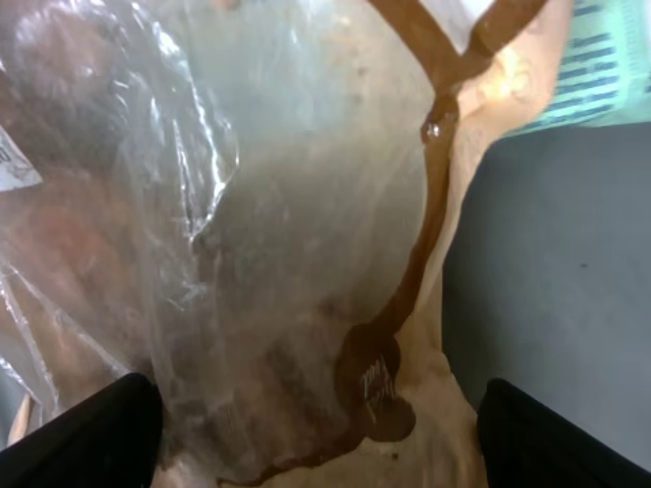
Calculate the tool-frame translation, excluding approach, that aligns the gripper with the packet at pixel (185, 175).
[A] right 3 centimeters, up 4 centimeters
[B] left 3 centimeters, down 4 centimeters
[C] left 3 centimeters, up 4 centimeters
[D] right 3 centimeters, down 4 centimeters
C
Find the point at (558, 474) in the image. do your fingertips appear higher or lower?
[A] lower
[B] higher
B
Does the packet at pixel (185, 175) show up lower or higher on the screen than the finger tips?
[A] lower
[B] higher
B
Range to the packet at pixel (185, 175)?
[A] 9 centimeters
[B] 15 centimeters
A
